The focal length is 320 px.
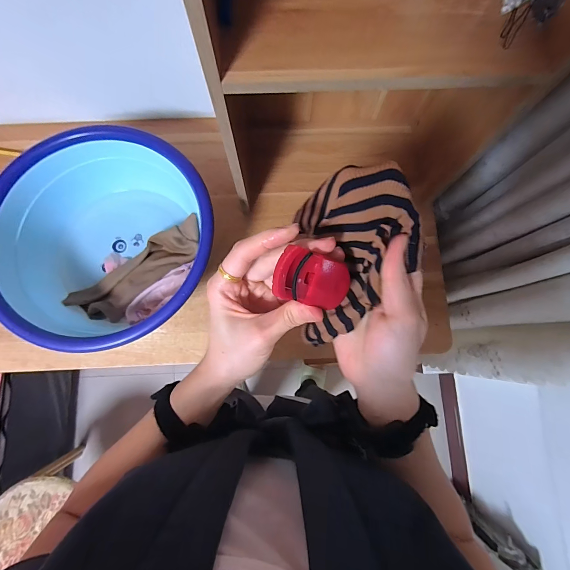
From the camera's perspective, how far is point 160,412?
0.281m

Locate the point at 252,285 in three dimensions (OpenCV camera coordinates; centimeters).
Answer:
(-2.6, 0.0, 25.4)

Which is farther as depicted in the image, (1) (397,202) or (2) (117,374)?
(2) (117,374)

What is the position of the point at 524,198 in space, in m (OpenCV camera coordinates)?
(0.375, -0.135, 0.498)

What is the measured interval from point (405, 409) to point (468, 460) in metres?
1.227

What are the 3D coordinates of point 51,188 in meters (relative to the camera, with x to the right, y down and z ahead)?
(-0.438, -0.180, 0.595)

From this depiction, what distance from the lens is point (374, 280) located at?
0.218m

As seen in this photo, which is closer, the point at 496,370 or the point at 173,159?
the point at 173,159

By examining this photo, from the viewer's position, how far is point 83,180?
0.623m

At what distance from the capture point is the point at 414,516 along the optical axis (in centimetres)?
22.1

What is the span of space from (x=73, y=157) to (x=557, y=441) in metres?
1.122

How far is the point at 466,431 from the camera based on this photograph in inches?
46.43

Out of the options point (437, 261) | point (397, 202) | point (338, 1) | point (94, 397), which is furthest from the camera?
point (94, 397)

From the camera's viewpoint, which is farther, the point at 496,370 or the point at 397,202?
the point at 496,370

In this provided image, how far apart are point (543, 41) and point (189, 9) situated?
0.392 metres

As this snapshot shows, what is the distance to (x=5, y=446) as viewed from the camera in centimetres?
100.5

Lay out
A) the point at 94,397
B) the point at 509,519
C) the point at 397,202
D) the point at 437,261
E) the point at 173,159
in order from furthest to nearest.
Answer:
1. the point at 94,397
2. the point at 509,519
3. the point at 437,261
4. the point at 173,159
5. the point at 397,202

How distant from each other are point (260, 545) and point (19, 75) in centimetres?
100.0

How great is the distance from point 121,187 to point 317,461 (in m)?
0.660

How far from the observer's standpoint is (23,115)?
2.501ft

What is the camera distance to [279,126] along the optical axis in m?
0.694

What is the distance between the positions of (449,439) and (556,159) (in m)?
1.207

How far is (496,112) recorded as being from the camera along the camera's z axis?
46.9 centimetres
